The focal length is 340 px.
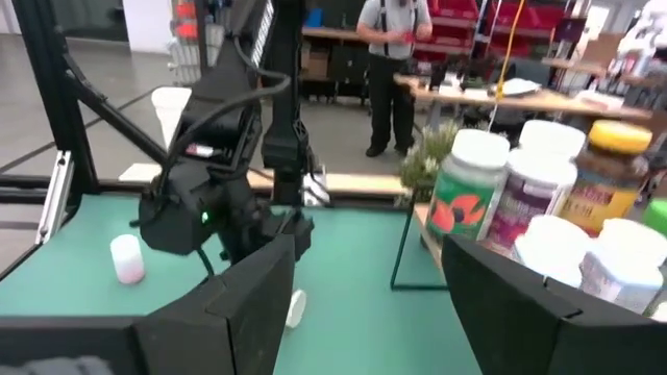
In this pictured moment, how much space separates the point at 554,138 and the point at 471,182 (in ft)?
0.287

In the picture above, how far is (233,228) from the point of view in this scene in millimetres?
355

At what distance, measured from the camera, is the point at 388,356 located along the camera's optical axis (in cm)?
39.9

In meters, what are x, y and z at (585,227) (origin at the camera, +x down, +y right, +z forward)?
(0.040, 0.256, 0.342)

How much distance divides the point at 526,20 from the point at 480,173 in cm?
453.1

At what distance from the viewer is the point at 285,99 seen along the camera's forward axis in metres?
0.545

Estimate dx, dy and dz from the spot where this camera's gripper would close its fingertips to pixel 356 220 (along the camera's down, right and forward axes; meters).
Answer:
(0.041, 0.031, 0.527)

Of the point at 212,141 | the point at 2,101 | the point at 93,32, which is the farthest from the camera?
the point at 93,32

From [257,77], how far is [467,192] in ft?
0.811

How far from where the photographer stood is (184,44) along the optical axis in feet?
7.482

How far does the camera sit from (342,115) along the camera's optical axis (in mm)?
3972

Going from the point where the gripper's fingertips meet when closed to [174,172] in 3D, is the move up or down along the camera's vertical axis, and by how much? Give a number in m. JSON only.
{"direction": "up", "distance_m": 0.033}

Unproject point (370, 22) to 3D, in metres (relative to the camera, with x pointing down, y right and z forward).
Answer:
(-1.217, 0.259, 2.458)

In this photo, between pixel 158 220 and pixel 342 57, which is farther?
pixel 342 57

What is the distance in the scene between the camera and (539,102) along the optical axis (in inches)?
97.48

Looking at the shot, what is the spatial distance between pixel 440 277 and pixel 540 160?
272 mm

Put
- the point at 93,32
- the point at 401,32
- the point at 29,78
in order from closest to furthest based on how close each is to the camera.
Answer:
the point at 401,32, the point at 29,78, the point at 93,32

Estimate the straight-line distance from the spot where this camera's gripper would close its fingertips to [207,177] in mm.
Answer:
242

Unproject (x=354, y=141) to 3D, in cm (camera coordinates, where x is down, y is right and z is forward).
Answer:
(-46.0, 19.2, 327.2)

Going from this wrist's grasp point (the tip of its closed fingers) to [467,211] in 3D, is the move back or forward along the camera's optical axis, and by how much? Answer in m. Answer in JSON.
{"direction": "forward", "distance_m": 0.215}

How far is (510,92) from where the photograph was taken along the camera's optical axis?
2.462 m

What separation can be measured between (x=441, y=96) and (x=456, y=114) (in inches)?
46.07

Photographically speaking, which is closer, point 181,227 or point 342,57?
point 181,227

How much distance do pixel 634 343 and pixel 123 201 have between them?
704 mm

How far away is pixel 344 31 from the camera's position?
12.712 ft

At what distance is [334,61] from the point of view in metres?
4.064
